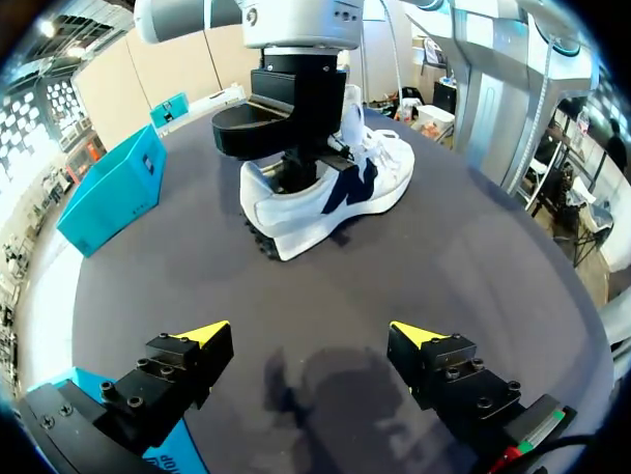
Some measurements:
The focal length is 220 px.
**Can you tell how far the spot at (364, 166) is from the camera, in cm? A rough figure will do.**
roughly 26 cm

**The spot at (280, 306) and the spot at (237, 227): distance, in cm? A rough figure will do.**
roughly 15 cm

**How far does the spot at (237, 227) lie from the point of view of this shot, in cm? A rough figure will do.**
roughly 33 cm

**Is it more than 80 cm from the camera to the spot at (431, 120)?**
yes

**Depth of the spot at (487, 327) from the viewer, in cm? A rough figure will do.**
roughly 18 cm

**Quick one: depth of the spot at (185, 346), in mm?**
roughly 65 mm

